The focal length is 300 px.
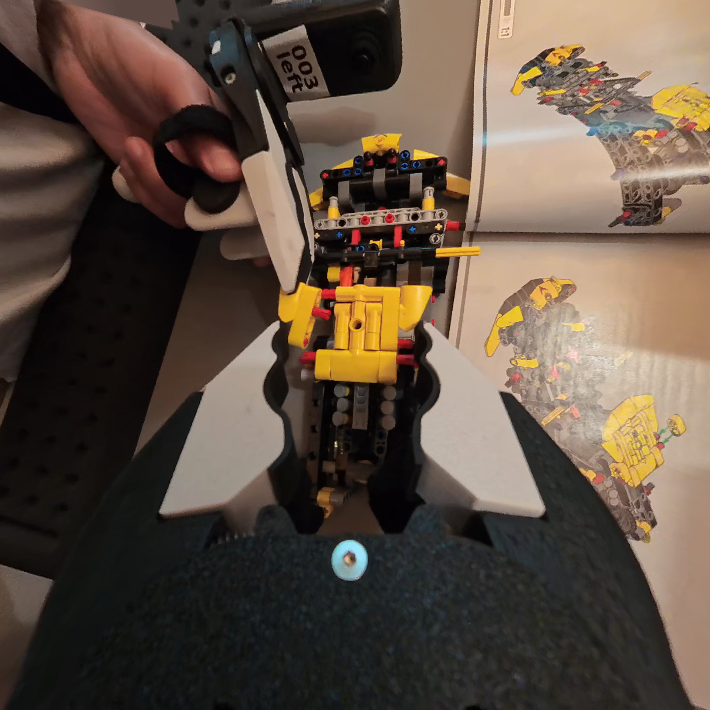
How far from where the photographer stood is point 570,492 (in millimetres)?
64

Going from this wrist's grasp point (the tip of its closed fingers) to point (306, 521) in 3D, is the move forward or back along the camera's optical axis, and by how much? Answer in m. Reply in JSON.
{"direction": "forward", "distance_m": 0.036}

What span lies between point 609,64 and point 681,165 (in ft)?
0.365

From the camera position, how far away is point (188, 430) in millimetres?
79

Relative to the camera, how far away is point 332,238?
200 mm

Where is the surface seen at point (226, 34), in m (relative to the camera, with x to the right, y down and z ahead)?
(-0.063, -0.157, 0.146)

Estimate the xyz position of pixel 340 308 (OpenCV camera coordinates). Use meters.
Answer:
(-0.007, -0.024, 0.150)

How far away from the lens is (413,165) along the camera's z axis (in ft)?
0.647

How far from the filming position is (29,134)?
187mm

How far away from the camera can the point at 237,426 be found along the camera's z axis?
80 millimetres

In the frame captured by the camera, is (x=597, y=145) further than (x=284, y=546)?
Yes

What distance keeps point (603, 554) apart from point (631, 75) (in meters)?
0.284

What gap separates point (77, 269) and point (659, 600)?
43.6 centimetres

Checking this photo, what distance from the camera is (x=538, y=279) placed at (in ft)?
0.629

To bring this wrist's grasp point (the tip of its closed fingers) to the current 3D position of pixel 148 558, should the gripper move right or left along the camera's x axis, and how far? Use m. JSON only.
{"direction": "left", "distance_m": 0.036}

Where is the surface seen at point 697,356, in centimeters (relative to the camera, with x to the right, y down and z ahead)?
(19.5, 0.1, 16.9)

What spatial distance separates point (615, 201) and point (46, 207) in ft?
1.171

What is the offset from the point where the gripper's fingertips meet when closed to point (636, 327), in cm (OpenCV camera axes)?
(16.9, -0.1, 2.5)

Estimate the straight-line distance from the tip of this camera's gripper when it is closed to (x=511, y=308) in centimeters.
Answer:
11.1

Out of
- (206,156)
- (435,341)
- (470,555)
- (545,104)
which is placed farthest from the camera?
(545,104)

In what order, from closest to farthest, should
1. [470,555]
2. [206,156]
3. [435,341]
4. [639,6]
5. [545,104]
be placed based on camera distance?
[470,555], [435,341], [206,156], [545,104], [639,6]

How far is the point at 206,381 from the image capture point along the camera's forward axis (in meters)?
0.231

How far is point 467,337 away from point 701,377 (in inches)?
4.97

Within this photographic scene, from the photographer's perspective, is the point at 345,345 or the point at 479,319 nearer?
the point at 345,345

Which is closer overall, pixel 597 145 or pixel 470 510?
pixel 470 510

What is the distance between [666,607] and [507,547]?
0.193 meters

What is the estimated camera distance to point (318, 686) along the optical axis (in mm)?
38
